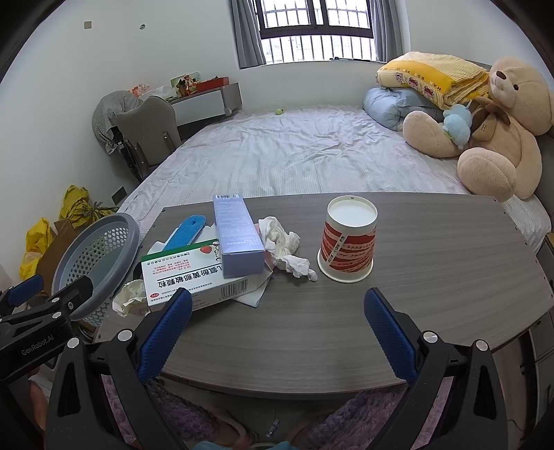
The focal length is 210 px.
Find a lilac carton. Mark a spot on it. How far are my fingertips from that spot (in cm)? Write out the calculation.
Where the fingertips would meet: at (279, 295), depth ≈ 12.9 cm
Lilac carton: at (243, 252), depth ≈ 20.5 cm
Forward = object depth - fingertip depth = 20.5 - 12.9 = 7.6 cm
Right of the fingertips ≈ -3.5 cm
Down from the fingertips ≈ -2.1 cm
Total distance = sqrt(forward^2 + right^2 + down^2) = sqrt(7.6^2 + (-3.5)^2 + (-2.1)^2) = 8.6 cm
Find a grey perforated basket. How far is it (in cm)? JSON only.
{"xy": [103, 253], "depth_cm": 41.8}
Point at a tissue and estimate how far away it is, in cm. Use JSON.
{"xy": [281, 244], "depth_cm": 26.6}
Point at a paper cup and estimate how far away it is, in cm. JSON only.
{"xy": [345, 255], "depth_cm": 21.7}
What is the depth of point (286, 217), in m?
0.34
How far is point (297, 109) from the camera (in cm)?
138.0
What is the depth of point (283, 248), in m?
0.27
